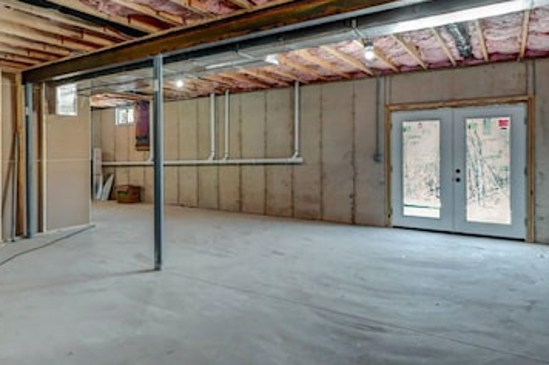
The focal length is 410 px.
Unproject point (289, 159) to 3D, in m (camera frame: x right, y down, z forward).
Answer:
(0.20, -0.45, 7.78)

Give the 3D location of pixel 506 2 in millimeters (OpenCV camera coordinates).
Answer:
(1565, -1276, 3141)

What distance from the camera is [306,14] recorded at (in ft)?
10.7

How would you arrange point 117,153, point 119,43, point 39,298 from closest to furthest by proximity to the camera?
point 39,298, point 119,43, point 117,153

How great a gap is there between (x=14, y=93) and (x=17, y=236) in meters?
2.12

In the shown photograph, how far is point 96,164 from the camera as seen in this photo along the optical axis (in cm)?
1011

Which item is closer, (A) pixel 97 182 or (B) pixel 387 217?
(B) pixel 387 217

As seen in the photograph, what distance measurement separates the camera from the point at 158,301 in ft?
10.9

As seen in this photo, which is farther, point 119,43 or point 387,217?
point 387,217

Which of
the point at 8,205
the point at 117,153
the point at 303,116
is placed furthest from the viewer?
the point at 117,153

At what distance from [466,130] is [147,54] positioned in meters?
4.74

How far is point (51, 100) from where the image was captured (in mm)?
5587

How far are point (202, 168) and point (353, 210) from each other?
10.9ft

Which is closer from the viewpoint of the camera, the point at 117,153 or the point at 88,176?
the point at 88,176

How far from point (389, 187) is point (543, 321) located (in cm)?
368

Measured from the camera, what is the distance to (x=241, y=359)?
2.53 meters

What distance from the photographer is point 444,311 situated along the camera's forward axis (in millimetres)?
3561

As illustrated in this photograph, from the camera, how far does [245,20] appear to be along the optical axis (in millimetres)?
3499

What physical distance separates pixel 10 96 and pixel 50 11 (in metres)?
2.76

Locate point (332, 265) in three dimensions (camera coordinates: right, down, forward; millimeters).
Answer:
(551, 859, 4649)

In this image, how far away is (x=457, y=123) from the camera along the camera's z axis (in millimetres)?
6570

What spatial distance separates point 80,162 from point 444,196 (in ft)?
18.4

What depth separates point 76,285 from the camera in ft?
11.7
